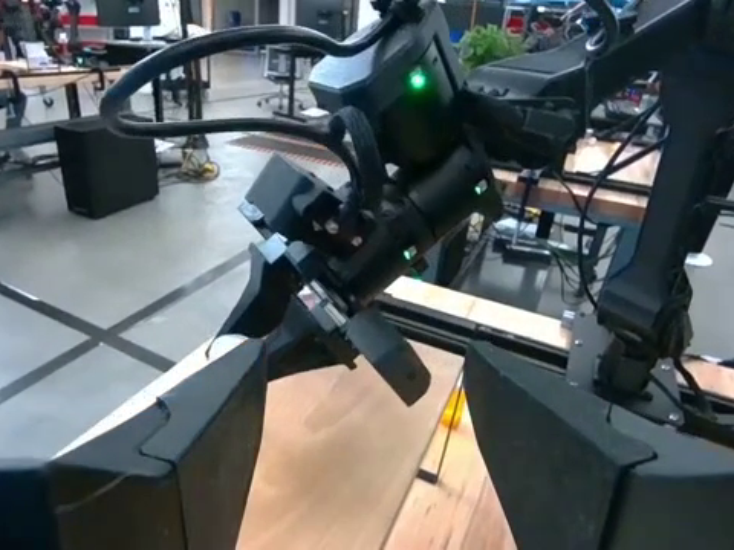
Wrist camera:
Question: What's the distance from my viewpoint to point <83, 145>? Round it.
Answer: 276 centimeters.

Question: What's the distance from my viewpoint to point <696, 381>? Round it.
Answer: 65 centimeters.

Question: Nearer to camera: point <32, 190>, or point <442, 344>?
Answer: Point <442, 344>.

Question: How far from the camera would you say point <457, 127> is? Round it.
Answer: 32 centimeters.

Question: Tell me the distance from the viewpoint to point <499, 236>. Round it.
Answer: 284 centimeters.

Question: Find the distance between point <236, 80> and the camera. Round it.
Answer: 607 centimeters.

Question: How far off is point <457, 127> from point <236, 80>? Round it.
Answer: 644 centimeters.

